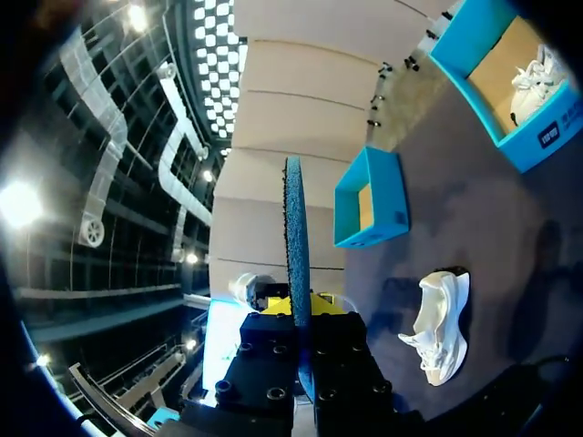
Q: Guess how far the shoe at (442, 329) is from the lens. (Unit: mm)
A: The camera is 255 millimetres from the shoe at (442, 329).
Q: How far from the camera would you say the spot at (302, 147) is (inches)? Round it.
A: The depth is 92 inches.
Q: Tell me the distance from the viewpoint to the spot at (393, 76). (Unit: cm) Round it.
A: It's 172 centimetres away.
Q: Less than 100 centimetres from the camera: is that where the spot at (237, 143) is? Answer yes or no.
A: no
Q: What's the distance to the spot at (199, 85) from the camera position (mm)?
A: Around 3720 millimetres.
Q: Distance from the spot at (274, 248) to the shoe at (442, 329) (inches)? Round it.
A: ~73 inches
